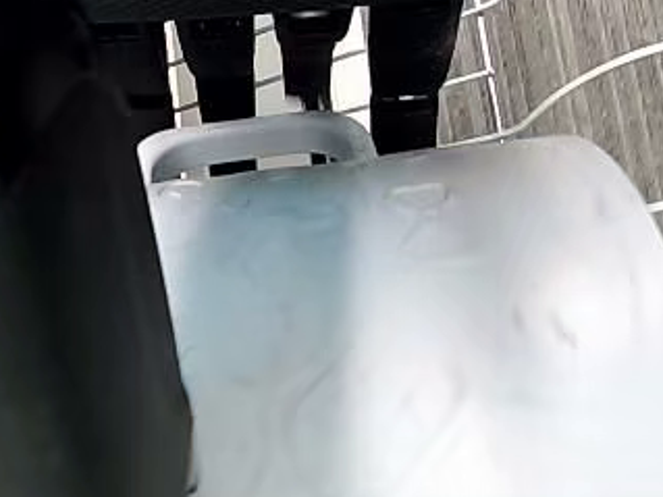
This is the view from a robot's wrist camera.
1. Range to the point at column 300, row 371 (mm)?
Depth: 84 mm.
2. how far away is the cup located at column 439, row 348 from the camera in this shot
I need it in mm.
About 88 mm from the camera.
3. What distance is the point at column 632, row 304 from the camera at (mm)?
88 mm or so.
